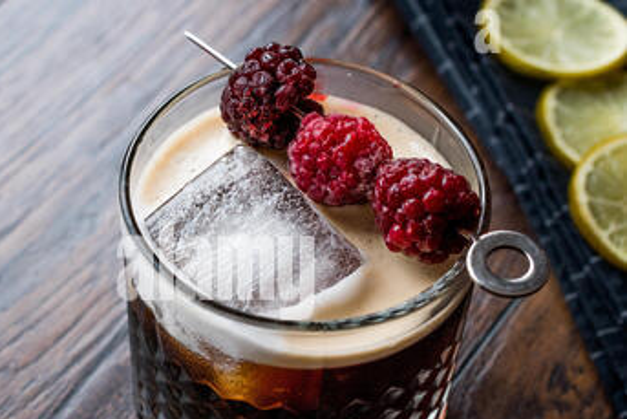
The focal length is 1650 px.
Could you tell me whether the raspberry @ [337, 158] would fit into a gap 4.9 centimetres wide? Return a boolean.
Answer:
True
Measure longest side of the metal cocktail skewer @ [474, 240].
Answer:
10 centimetres.
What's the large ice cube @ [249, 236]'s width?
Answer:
5 centimetres.
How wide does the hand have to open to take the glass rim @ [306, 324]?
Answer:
8 centimetres.
